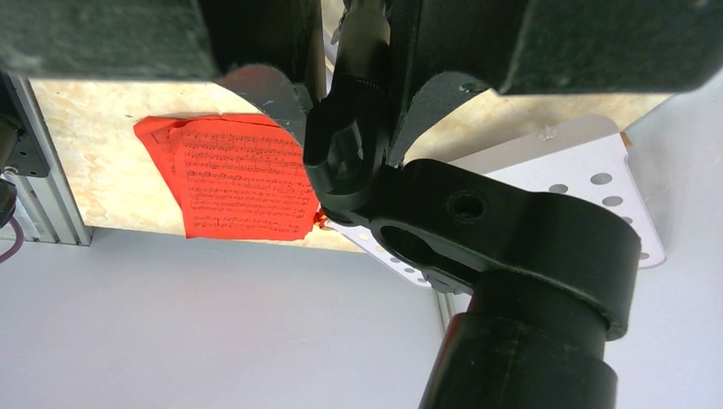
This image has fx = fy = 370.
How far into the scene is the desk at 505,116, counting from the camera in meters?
0.466 m.

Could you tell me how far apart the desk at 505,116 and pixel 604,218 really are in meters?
0.404 m.

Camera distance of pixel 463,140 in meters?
0.498 m.

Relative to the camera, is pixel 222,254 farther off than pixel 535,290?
Yes.

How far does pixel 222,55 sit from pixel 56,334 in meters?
0.725 m.

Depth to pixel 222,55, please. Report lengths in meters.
0.042 m.

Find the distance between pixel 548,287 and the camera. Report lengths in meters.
0.093 m.

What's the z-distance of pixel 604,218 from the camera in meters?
0.100 m.

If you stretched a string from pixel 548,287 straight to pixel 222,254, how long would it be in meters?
0.716 m.

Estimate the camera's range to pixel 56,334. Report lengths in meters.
0.567 m.

